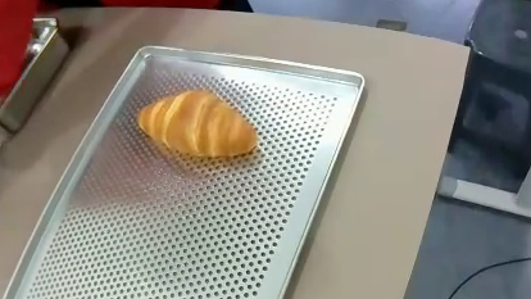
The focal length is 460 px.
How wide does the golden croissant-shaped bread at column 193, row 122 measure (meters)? 0.069 meters
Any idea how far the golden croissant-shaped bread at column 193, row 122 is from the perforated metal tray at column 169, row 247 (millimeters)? 126 millimeters
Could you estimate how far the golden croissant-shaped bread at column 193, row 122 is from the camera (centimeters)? 45.1 centimeters
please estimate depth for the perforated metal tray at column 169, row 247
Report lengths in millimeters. 449 millimeters
